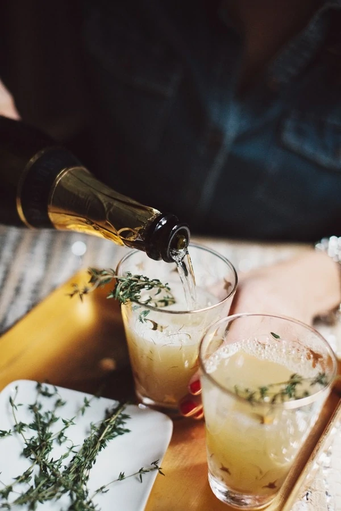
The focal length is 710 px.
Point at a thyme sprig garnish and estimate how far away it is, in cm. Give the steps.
Pixel: (127, 288)
Endpoints: (73, 284), (174, 298)
Apparent size = √((174 - 73)² + (298 - 284)²) = 102 px
Real size ≈ 6.9 cm
Depth = focal length · real size / apparent size = 710 · 6.9 / 102 = 48.0 cm
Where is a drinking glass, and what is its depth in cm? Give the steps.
Pixel: (172, 322)
Endpoints: (146, 404), (198, 245)
Apparent size = √((198 - 146)² + (404 - 245)²) = 167 px
Real size ≈ 11.4 cm
Depth = focal length · real size / apparent size = 710 · 11.4 / 167 = 48.5 cm
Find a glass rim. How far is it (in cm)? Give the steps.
Pixel: (269, 404)
Endpoints: (200, 343), (334, 379)
Apparent size = √((334 - 200)² + (379 - 343)²) = 139 px
Real size ≈ 7.8 cm
Depth = focal length · real size / apparent size = 710 · 7.8 / 139 = 39.8 cm
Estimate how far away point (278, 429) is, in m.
0.401
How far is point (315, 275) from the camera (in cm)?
62.8
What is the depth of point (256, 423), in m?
0.398
